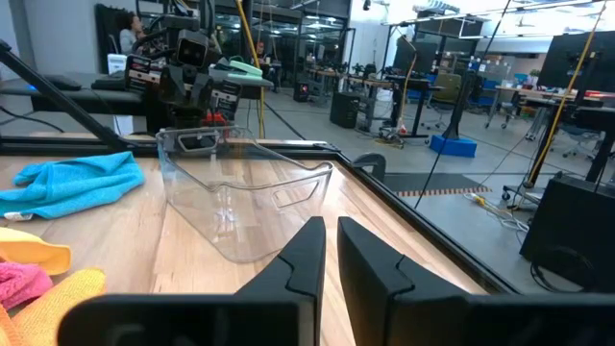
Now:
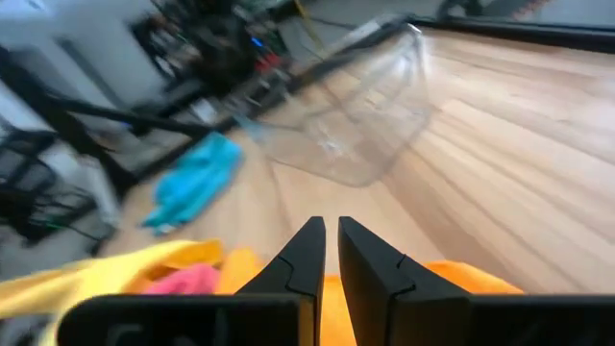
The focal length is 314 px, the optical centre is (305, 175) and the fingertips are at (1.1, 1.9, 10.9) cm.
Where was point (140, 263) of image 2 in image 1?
out of view
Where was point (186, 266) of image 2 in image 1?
[18, 262]
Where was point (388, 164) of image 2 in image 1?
[266, 255]
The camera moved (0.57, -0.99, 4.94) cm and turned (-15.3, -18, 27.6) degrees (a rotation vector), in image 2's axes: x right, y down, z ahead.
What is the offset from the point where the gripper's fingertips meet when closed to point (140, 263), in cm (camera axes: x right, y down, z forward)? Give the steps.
Match in image 1: out of view, so can't triangulate
Depth by eye ~ 29.4 cm
Right of the camera ~ -15.6 cm
Down from the camera ~ 8.3 cm
Offset = (right, down, depth) - fingertips = (-15.6, 8.3, 29.4) - (1.1, 1.9, 10.9) = (-16.7, 6.4, 18.5) cm
If I closed now, would that point be between the fingertips? no
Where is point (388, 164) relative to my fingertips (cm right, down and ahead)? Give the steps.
Match in image 1: (266, 255)
Lens distortion: small
Without the rotation = (266, 255) rotated by (15.3, 18, -27.6) degrees = (384, 158)
Shift in y = 158 - 164 = -6 px, too small to triangulate
Depth by eye ~ 35.6 cm
Right of the camera = (x - centre x) * depth / focal length = (388 - 305) * 35.6 / 314 = 9.4 cm
Down from the camera = (y - centre y) * depth / focal length = (164 - 175) * 35.6 / 314 = -1.2 cm
Offset = (right, down, depth) - fingertips = (9.4, -1.2, 35.6) - (1.1, 1.9, 10.9) = (8.3, -3.1, 24.7) cm
If I closed now, would that point be between the fingertips? no
